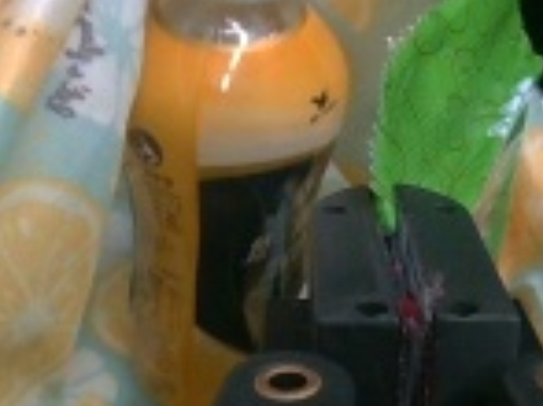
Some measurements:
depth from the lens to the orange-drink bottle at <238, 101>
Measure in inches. Looks like 7.1in.
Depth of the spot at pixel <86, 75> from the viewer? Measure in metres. Roughly 0.152m.
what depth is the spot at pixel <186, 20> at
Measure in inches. 7.1in or so.
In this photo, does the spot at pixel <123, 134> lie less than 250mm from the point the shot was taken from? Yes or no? Yes
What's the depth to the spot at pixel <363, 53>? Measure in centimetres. 22.6cm, roughly.
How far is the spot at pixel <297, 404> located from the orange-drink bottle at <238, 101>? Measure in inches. roughly 4.7in
